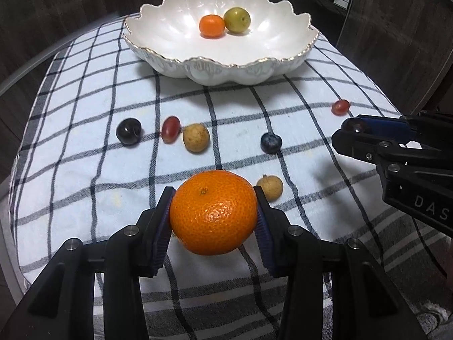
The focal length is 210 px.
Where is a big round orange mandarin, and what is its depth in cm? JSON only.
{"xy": [213, 213], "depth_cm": 8.5}
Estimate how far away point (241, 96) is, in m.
0.248
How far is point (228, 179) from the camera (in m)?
0.100
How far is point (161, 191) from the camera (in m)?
0.176
